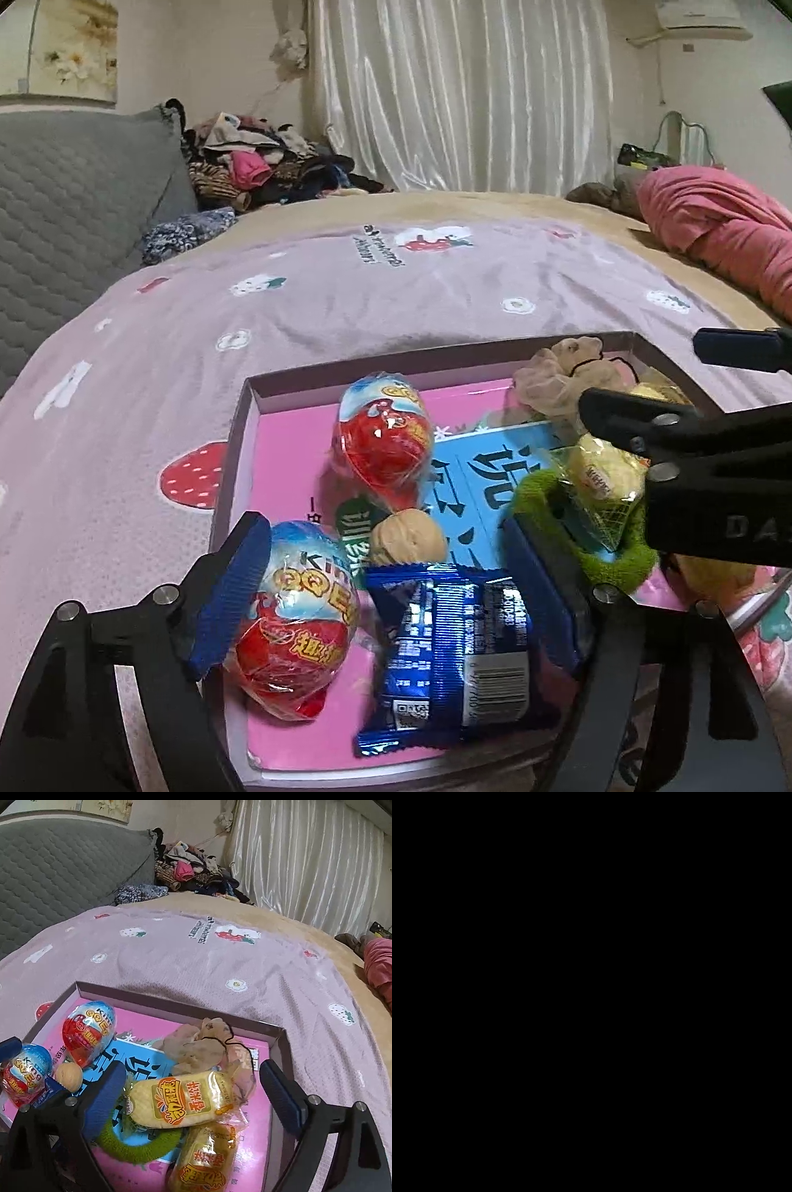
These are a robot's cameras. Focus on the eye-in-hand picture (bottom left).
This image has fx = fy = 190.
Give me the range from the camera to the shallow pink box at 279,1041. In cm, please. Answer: 21.2
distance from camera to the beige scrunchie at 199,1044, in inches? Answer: 6.4
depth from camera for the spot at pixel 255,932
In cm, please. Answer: 57.8
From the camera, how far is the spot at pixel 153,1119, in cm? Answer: 10.7
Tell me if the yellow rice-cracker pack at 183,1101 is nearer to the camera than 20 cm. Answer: Yes.
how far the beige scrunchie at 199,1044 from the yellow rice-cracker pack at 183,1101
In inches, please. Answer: 2.2
